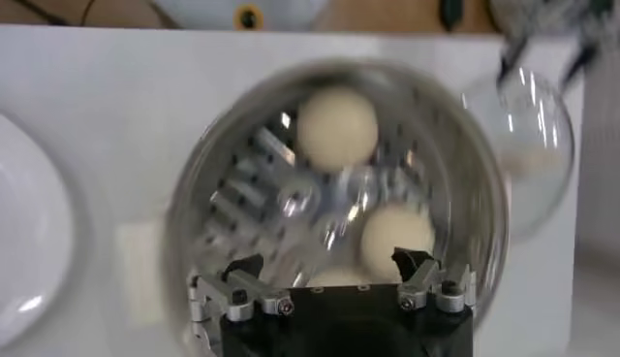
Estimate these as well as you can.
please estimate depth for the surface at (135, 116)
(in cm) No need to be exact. 40 cm
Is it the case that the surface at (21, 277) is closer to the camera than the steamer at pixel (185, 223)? No
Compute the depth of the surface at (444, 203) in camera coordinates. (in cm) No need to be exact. 35 cm
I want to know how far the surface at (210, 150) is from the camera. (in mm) 273 mm
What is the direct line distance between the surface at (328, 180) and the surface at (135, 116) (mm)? 265 mm
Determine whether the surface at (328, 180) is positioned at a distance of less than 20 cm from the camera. No
